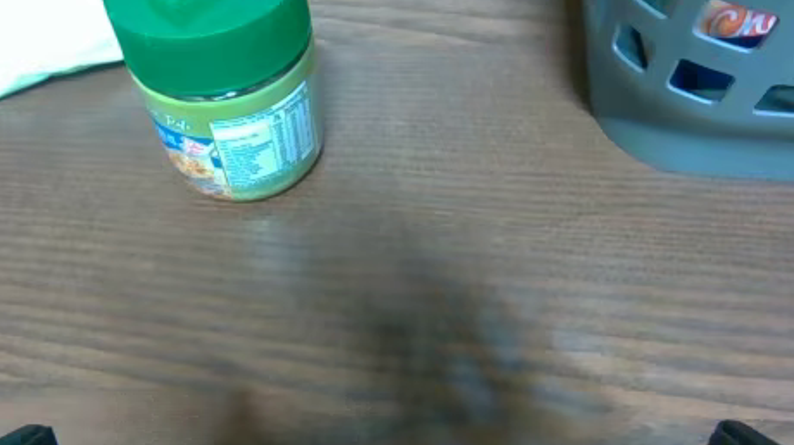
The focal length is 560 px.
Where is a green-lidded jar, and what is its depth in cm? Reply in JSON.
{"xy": [207, 7], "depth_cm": 17.5}
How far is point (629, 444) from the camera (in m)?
0.177
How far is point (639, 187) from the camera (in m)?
0.227
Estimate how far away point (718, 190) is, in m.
0.223
